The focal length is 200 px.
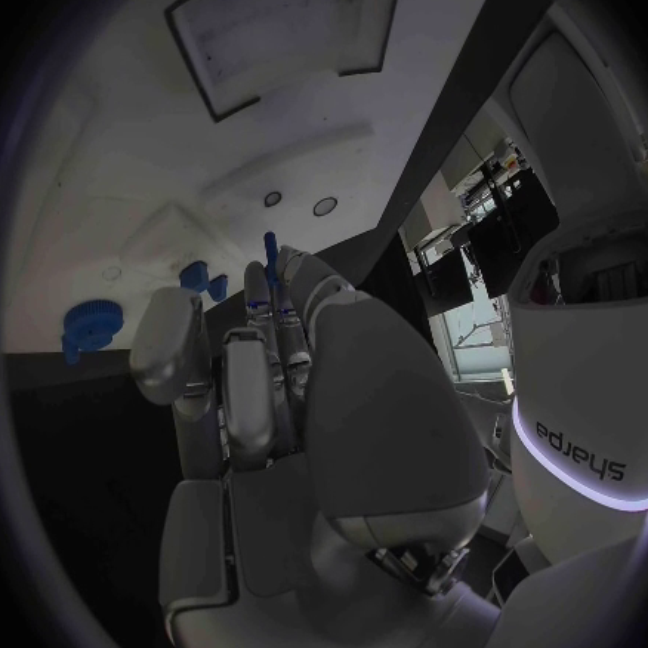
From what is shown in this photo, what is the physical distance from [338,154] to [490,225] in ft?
3.818

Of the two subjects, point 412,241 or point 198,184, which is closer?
point 198,184

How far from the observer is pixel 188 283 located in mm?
140

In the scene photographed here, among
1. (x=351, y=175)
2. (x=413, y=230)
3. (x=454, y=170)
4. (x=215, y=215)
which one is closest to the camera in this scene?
(x=215, y=215)

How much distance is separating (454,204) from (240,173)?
1562 millimetres

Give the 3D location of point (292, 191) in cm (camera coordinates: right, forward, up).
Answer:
(-2.2, 12.7, 7.4)

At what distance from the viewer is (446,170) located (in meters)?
0.793

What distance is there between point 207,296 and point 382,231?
26.5 centimetres

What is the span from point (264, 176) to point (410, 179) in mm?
163

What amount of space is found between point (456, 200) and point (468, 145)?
24.36 inches

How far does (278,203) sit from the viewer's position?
0.132 meters

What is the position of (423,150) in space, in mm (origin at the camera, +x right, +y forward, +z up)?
(90, 142, 128)

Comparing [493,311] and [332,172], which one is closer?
[332,172]

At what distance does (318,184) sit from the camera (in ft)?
0.428

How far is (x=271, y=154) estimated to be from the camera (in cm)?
9.6

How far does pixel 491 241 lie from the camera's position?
0.808m

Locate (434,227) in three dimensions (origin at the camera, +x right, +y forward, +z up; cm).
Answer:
(72.9, 114.8, 52.3)

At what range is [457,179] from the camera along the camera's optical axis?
749mm

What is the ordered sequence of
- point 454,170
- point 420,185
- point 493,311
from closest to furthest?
point 420,185
point 454,170
point 493,311

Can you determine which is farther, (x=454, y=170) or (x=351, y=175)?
(x=454, y=170)

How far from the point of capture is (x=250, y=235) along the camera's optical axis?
0.153 meters

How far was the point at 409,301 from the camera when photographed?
1342 millimetres

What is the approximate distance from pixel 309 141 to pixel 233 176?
0.154ft
